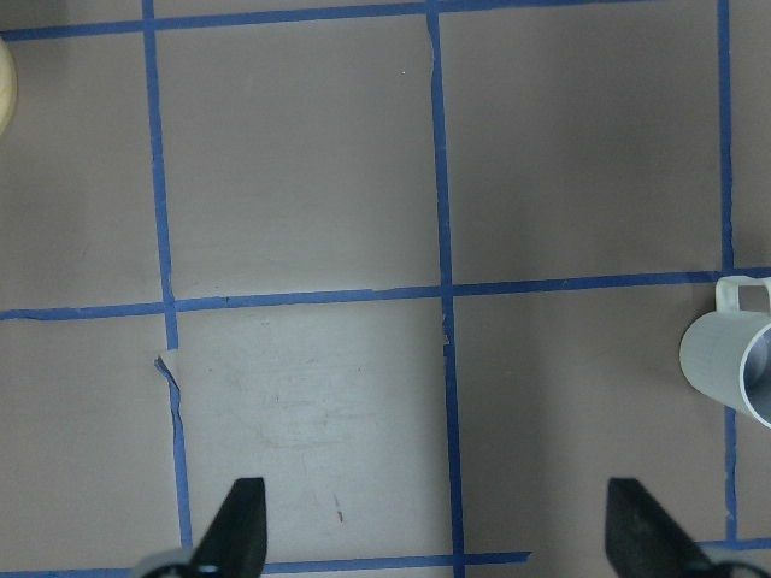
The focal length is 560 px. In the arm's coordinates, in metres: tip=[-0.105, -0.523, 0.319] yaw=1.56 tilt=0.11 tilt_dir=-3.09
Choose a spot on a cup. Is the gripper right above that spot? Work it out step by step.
Cup: pixel (724, 348)
Where the gripper would land: (409, 354)
Gap right in the picture ~ 0.231 m
Gap up in the picture ~ 0.008 m
Picture right, in the arm's axes = (cos(yaw), sin(yaw)) = (cos(1.56), sin(1.56)) = (0.011, 1.000)
Picture up, in the arm's axes = (-sin(yaw), cos(yaw)) = (-1.000, 0.011)
Move = gap right * picture right + gap up * picture up = 0.231 * (0.011, 1.000) + 0.008 * (-1.000, 0.011) = (-0.005, 0.231) m
New position = tip + move = (-0.105, -0.523) + (-0.005, 0.231) = (-0.110, -0.292) m
Length of the move = sqrt((-0.005)**2 + 0.231**2) = 0.231 m
Lined up (within 0.02 m)? 0.231 >= 0.02, so no
